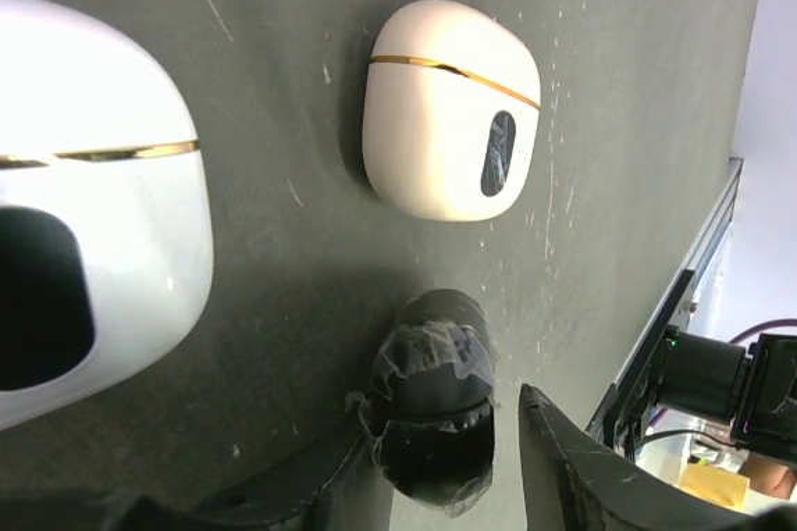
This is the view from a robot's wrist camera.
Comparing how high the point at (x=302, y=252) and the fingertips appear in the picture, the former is higher.
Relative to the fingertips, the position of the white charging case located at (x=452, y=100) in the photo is higher.
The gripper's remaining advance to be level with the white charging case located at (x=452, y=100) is 2.2 centimetres.
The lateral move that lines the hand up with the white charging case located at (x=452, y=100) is 0.1 centimetres to the left.
